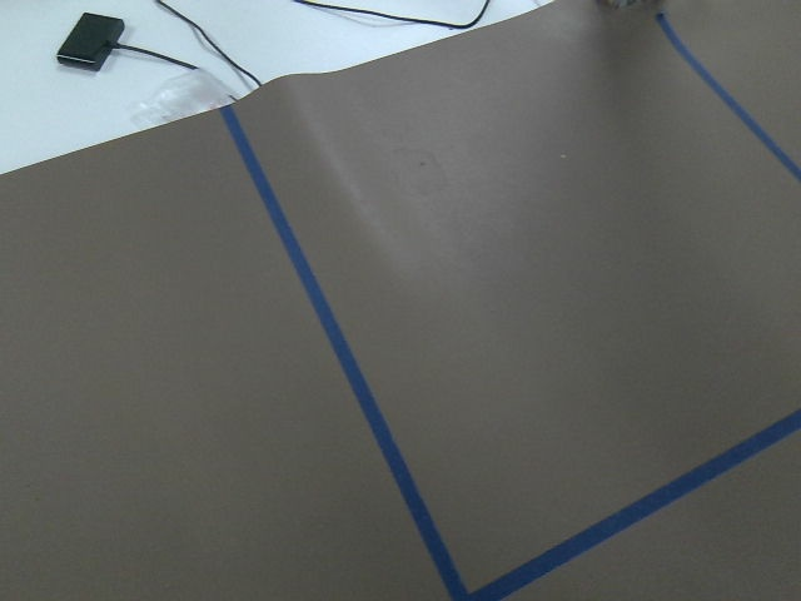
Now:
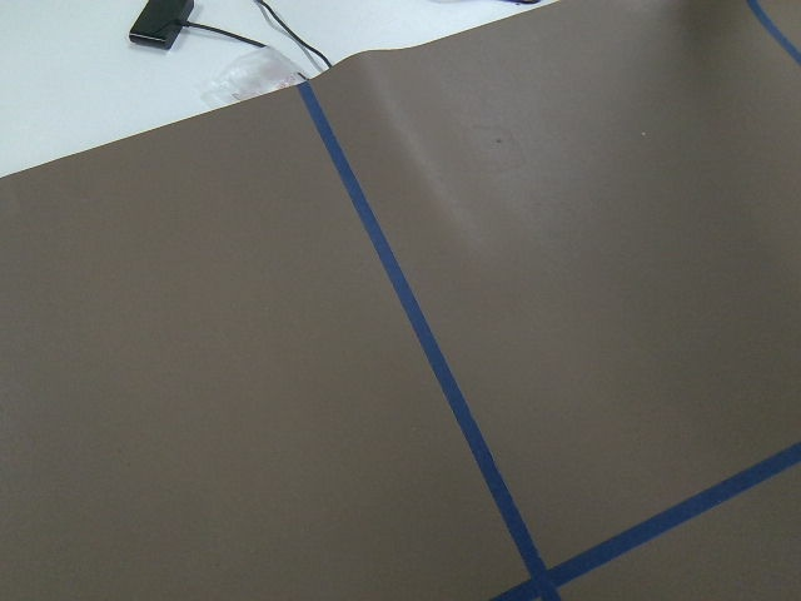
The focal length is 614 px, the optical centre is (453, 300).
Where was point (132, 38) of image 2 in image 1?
[59, 59]
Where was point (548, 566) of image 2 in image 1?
[470, 590]
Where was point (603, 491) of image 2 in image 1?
[522, 510]
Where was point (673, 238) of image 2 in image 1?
[593, 257]
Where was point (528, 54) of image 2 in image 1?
[454, 77]
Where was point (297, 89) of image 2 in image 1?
[219, 112]
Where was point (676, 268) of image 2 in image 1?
[596, 286]
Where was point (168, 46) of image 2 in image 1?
[97, 68]
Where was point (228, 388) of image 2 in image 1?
[141, 417]
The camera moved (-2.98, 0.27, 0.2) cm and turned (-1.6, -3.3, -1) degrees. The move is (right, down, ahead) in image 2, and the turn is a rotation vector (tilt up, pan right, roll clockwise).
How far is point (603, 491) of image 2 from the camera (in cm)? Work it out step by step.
Same point in image 1: (522, 510)
Lens distortion: small
Corrected for the turn = (522, 510) rotated by (1.6, 3.3, 1) degrees = (554, 494)
Disparity in x = 554 - 603 = -49 px
Pixels from centre = 554 - 453 = 101 px
Depth = (focal length · move right - pixels from centre · move ahead) / disparity = (614 · (-2.98) - 101 · 0.2) / (-49) = (-1829.72 - 20.2) / (-49) = -1849.92 / (-49) = 37.8 cm
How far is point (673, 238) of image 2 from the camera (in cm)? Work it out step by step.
Same point in image 1: (593, 257)
Lens distortion: small
Corrected for the turn = (593, 257) rotated by (1.6, 3.3, 1) degrees = (632, 242)
Disparity in x = 632 - 673 = -41 px
Pixels from centre = 632 - 453 = 179 px
Depth = (focal length · move right - pixels from centre · move ahead) / disparity = (614 · (-2.98) - 179 · 0.2) / (-41) = (-1829.72 - 35.8) / (-41) = -1865.52 / (-41) = 45.5 cm
